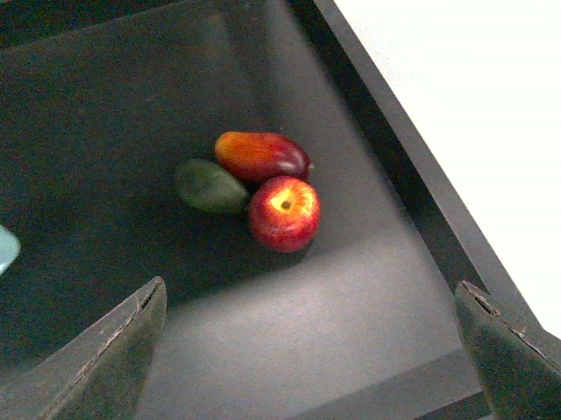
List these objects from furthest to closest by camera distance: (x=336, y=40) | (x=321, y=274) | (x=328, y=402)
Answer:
(x=336, y=40) → (x=321, y=274) → (x=328, y=402)

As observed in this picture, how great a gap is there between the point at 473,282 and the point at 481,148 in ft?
0.67

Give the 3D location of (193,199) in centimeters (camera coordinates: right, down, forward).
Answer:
(-10.2, -1.7, 40.7)

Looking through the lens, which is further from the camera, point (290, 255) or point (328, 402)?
point (290, 255)

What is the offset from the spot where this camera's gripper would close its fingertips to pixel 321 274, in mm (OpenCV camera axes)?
(38, 46, 295)

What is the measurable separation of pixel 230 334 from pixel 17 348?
23.3cm

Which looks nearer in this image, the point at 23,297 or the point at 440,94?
the point at 23,297

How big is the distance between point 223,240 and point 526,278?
344 mm

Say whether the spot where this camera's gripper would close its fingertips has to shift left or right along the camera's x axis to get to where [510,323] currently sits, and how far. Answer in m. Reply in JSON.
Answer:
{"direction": "right", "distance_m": 0.044}

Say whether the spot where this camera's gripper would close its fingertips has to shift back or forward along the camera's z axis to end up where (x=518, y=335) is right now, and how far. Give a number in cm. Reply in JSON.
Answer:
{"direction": "back", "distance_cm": 2.5}

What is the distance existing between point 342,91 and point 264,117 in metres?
0.12

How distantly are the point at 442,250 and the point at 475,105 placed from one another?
0.24m

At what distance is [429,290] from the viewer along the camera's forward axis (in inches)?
15.12

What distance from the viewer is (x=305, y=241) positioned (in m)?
0.38

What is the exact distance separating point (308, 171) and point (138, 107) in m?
0.28

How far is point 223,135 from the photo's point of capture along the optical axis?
441 mm

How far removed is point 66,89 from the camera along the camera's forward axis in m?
0.53

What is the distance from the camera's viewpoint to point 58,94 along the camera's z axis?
53.0cm

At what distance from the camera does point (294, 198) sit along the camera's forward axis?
37.0 cm

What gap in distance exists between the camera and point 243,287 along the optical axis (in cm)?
39.2

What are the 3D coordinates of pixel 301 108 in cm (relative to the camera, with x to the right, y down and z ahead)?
(2.9, -15.0, 49.7)

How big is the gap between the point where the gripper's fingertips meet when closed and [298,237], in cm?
26.7

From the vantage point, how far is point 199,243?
1.360 ft

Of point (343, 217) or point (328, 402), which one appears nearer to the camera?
point (328, 402)

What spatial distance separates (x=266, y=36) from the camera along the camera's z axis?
566 millimetres

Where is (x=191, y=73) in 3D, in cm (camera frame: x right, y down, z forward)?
(-13.8, -21.9, 53.8)

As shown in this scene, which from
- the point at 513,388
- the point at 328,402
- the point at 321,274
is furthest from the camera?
the point at 321,274
